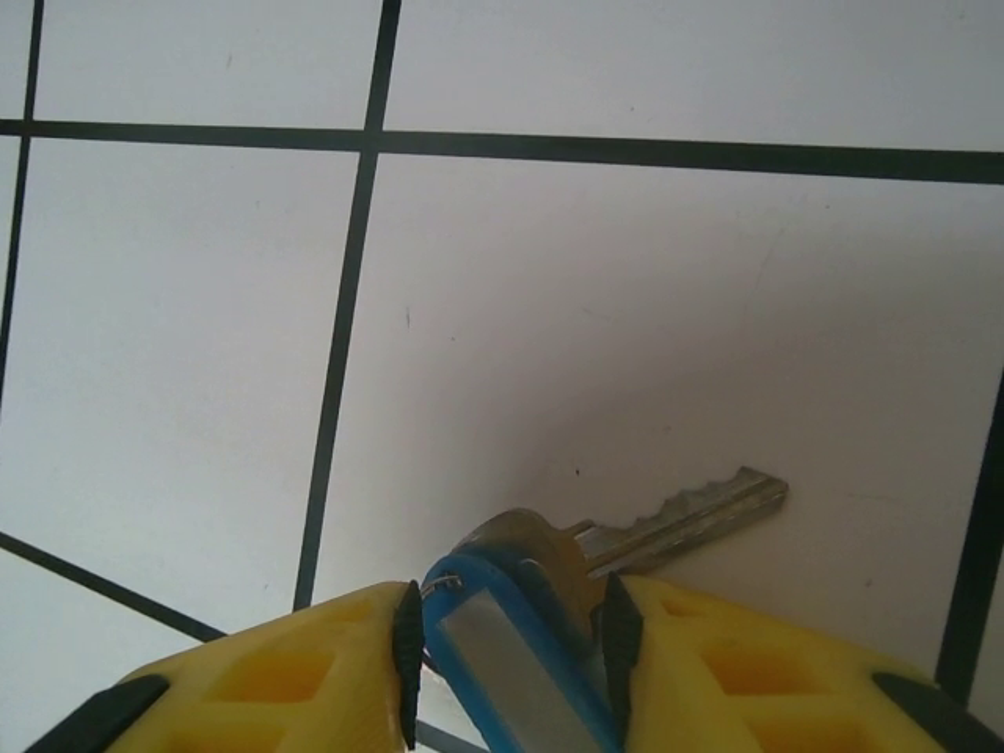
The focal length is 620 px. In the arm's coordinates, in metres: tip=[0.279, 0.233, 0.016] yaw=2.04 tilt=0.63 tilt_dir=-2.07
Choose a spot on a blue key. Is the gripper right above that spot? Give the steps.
Blue key: at (542, 604)
Where the gripper would land: (515, 611)
Offset right in the image ≈ 0.006 m
Offset up in the image ≈ 0.003 m
Image right, in the arm's axes = (cos(yaw), sin(yaw)) = (cos(2.04), sin(2.04)) = (-0.452, 0.892)
Image up, in the arm's axes = (-sin(yaw), cos(yaw)) = (-0.892, -0.452)
Move = offset right × image right + offset up × image up = 0.006 × (-0.452, 0.892) + 0.003 × (-0.892, -0.452) = (-0.005, 0.004) m
Target = tip + move = (0.279, 0.233) + (-0.005, 0.004) = (0.274, 0.237) m
Length of the move = √((-0.005)² + 0.004²) = 0.006 m
Lined up (within 0.02 m)? 0.006 < 0.02, so yes
